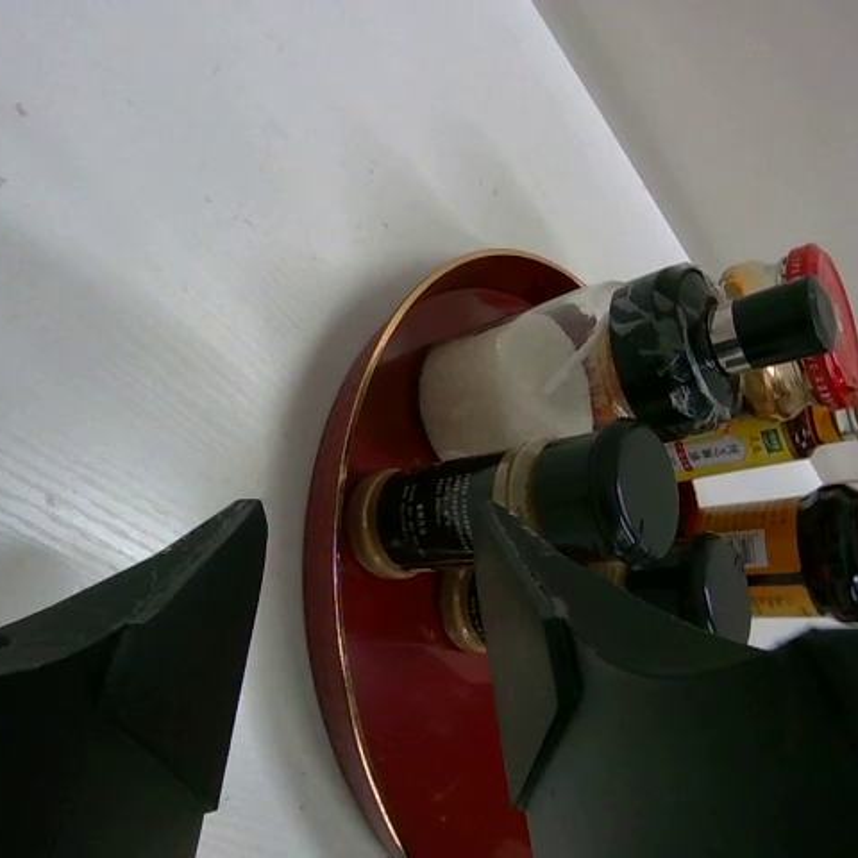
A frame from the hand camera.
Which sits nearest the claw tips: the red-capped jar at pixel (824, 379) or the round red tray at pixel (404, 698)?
the round red tray

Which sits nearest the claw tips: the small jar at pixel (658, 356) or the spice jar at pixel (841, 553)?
the small jar

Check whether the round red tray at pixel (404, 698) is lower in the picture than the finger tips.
yes

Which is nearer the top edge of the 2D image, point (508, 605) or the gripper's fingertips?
the gripper's fingertips

